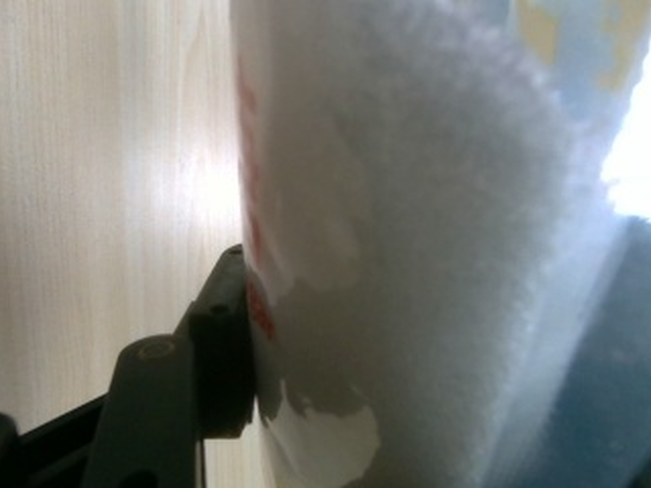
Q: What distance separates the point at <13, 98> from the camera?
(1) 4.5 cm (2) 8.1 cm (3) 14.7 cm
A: (3) 14.7 cm
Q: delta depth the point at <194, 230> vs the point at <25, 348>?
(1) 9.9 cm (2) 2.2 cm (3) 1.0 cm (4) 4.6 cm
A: (1) 9.9 cm
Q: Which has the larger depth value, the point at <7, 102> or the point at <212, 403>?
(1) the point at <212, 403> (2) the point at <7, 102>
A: (2) the point at <7, 102>
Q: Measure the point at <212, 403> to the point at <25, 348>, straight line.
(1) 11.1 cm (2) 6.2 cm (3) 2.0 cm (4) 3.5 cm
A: (1) 11.1 cm
